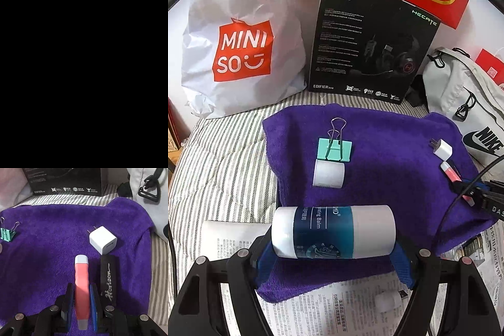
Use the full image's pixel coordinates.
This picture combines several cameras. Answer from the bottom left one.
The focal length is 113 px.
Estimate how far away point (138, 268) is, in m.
0.124
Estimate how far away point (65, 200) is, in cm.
25.3
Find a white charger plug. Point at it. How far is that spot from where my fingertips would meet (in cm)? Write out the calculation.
Where the fingertips would meet: pixel (82, 289), depth ≈ 12.9 cm
White charger plug: pixel (103, 240), depth ≈ 14.1 cm
Ahead = object depth - fingertip depth = 14.1 - 12.9 = 1.2 cm
Right of the fingertips ≈ 2.7 cm
Down from the fingertips ≈ -5.8 cm
Distance = sqrt(ahead^2 + right^2 + down^2) = sqrt(1.2^2 + 2.7^2 + (-5.8)^2) = 6.5 cm
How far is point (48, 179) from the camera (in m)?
0.230
